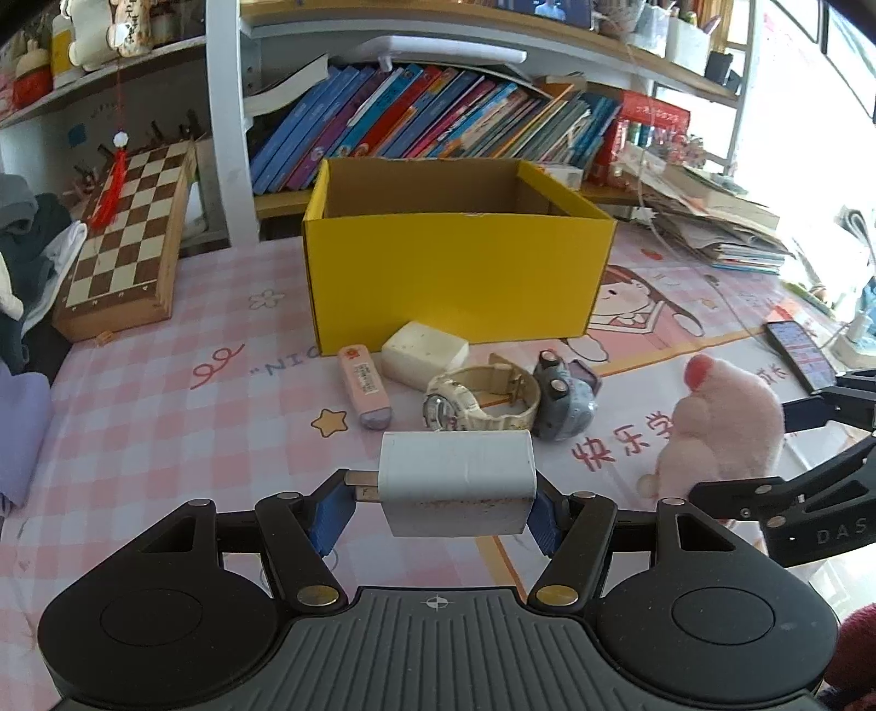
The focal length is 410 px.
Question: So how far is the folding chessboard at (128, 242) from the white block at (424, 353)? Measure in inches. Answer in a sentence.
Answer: A string stretched from the folding chessboard at (128, 242) to the white block at (424, 353) would measure 13.9 inches.

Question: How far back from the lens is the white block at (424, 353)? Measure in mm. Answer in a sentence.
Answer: The distance from the camera to the white block at (424, 353) is 287 millimeters.

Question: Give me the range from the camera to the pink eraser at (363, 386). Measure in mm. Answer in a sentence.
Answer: The pink eraser at (363, 386) lies at roughly 275 millimeters from the camera.

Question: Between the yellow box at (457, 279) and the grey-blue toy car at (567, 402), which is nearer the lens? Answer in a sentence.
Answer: Between the grey-blue toy car at (567, 402) and the yellow box at (457, 279), the lens is nearest to the grey-blue toy car.

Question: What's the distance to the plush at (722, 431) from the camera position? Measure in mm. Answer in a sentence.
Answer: The plush at (722, 431) is at a depth of 171 millimeters.

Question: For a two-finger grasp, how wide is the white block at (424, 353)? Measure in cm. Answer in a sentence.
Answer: The breadth of the white block at (424, 353) is about 5.4 centimeters.

